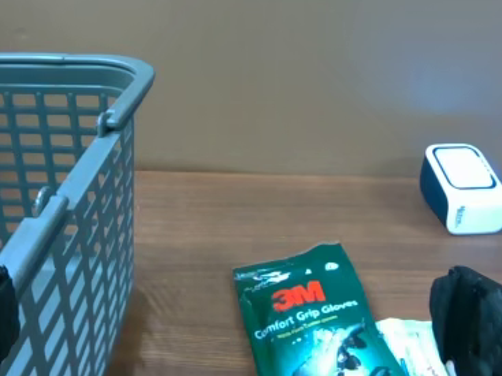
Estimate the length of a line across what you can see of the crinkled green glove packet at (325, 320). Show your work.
Physical size ≈ 12.7 cm
Edges: (250, 342), (369, 308)
Size in the image = √((369 − 250)² + (342 − 308)²) = 124 px
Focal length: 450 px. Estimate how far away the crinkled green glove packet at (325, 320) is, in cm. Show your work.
Distance from the camera = focal length × physical size ÷ size in the image = 450 × 12.7 ÷ 124 = 46.1 cm
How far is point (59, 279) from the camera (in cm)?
25.7
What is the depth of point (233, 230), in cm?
64.6
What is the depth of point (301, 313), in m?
0.465
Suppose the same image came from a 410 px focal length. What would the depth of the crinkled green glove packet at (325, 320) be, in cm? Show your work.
Distance from the camera = focal length × physical size ÷ size in the image = 410 × 12.7 ÷ 124 = 42.0 cm
